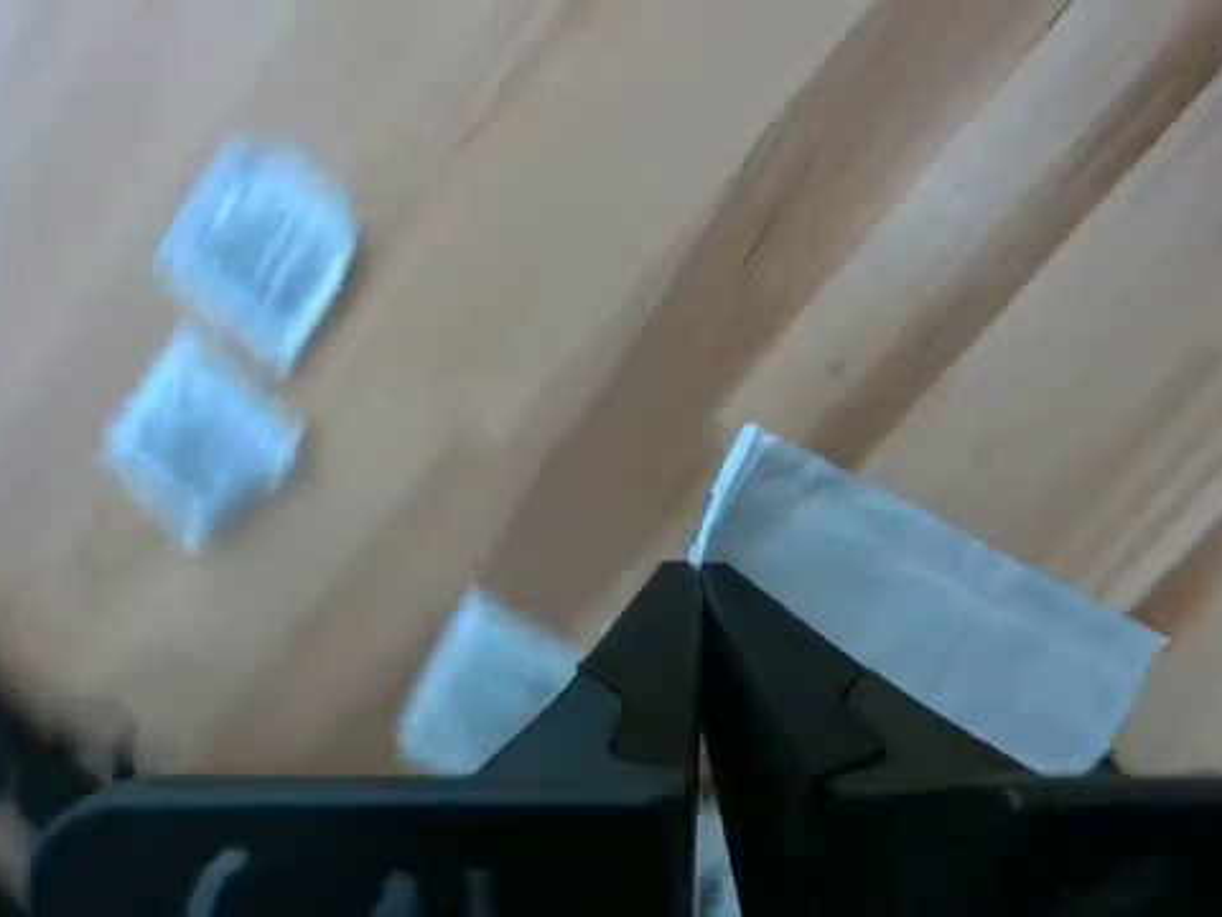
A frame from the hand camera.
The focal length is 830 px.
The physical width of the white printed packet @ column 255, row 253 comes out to 5.7cm.
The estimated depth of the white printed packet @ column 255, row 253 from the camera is 25.6cm.
